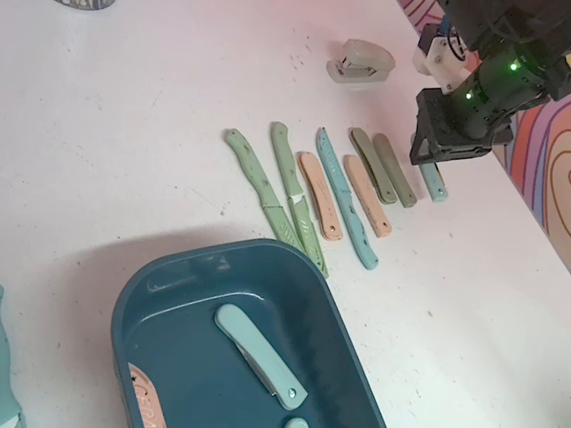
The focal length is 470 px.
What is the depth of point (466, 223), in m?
0.603
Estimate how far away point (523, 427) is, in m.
0.490
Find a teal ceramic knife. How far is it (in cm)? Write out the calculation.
Pixel: (337, 180)
Edge pixels: (318, 130), (371, 268)
Apparent span = sqrt((371 - 318)^2 + (268 - 130)^2) = 148 px
Physical span: about 16.2 cm
Distance from the camera = focal length * physical span / apparent span = 470 * 16.2 / 148 = 51.4 cm
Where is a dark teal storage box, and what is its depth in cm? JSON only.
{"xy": [217, 401], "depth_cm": 34.0}
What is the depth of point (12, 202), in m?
0.338
